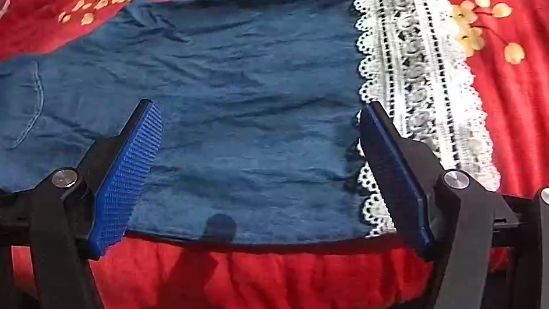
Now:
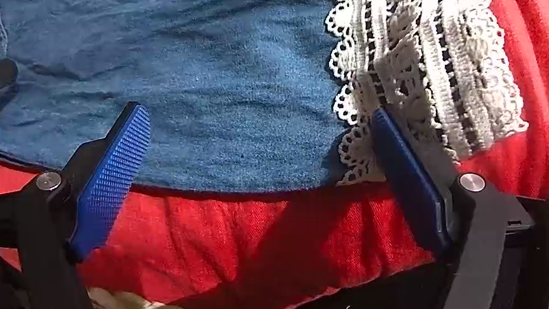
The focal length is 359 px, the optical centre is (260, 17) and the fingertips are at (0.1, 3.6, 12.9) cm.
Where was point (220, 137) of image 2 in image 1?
[276, 206]
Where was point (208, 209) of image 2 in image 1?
[266, 259]
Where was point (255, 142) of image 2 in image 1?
[303, 208]
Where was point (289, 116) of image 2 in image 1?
[329, 190]
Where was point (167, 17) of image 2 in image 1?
[222, 106]
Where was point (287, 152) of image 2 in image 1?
[327, 214]
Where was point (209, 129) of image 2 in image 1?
[267, 199]
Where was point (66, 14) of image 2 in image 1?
[114, 86]
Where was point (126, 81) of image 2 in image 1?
[187, 157]
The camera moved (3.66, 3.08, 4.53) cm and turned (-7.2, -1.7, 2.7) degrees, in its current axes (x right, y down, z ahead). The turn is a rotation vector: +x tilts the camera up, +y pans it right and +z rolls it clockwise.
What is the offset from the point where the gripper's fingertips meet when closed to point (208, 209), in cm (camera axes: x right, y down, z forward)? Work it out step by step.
Match in image 1: (266, 259)
Lens distortion: too large to triangulate
Depth ~ 13.8 cm
Right of the camera ~ -2.2 cm
Down from the camera ~ 8.3 cm
From the fingertips = (right, down, depth) - fingertips = (-2.2, 8.3, 13.8) - (0.1, 3.6, 12.9) = (-2.3, 4.7, 0.9) cm
Would closing now pinch that exact spot? no
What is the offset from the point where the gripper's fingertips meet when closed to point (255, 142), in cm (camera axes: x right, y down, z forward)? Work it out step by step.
Match in image 1: (303, 208)
Lens distortion: too large to triangulate
Depth ~ 13.4 cm
Right of the camera ~ -0.2 cm
Down from the camera ~ 4.9 cm
From the fingertips = (right, down, depth) - fingertips = (-0.2, 4.9, 13.4) - (0.1, 3.6, 12.9) = (-0.3, 1.3, 0.5) cm
Would closing now pinch that exact spot? maybe
